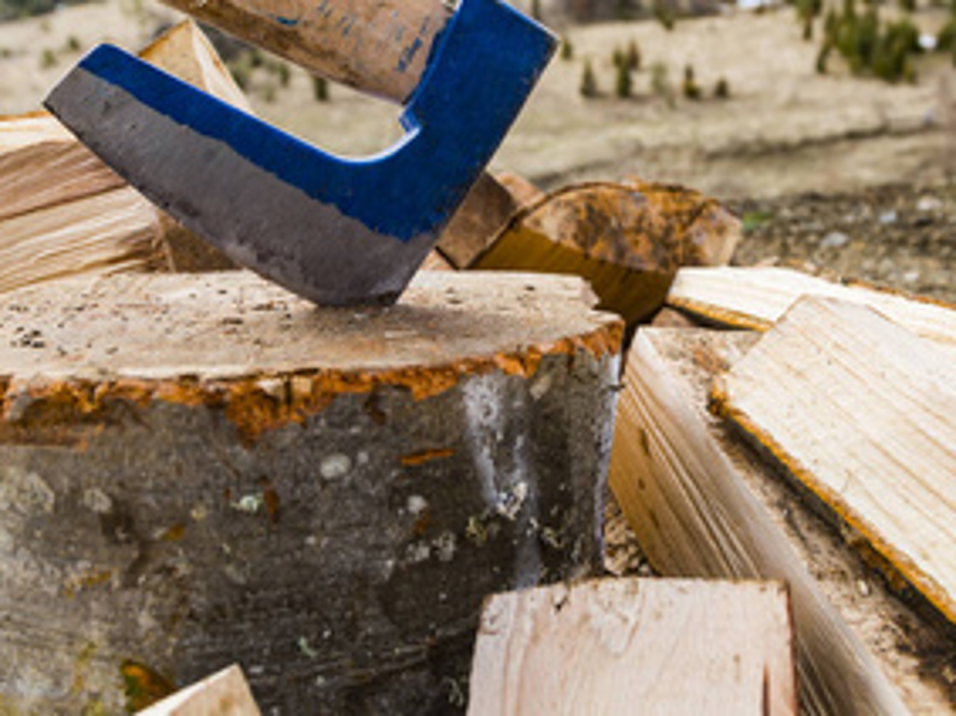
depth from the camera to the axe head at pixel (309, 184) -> The depth is 19.0 inches.
